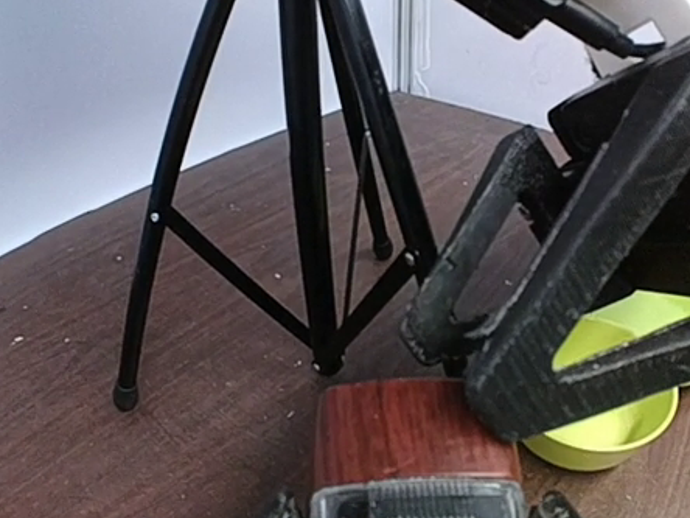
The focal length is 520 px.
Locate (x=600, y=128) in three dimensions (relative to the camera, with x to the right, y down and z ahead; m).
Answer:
(0.069, -0.036, 0.128)

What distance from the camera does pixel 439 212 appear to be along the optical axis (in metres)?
0.555

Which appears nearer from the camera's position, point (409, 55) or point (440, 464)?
point (440, 464)

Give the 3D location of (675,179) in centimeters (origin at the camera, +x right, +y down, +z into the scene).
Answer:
(5.5, -1.3, 7.5)

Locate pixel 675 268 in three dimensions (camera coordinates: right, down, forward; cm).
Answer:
(9.4, 0.3, 12.9)

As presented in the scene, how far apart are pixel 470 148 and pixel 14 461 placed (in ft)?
2.113

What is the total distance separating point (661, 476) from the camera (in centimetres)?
27.0

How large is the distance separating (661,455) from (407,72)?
850 mm

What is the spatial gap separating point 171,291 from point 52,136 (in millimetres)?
278

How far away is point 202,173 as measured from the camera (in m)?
0.676

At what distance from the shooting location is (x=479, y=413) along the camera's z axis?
8.7cm

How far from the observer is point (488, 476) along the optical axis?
8.1 centimetres

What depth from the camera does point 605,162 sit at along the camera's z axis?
0.084 meters

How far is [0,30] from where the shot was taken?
463 mm

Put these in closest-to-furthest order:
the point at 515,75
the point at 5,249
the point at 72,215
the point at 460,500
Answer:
the point at 460,500
the point at 5,249
the point at 72,215
the point at 515,75

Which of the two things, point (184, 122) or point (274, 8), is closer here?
point (184, 122)

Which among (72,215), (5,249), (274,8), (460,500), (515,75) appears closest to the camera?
(460,500)

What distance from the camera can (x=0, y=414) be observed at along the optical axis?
1.124 feet

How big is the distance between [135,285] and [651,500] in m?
0.339

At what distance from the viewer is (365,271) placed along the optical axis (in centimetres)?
47.5

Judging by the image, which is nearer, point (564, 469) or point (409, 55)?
point (564, 469)

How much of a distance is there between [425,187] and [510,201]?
47.0 centimetres

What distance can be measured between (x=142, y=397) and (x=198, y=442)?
65 millimetres
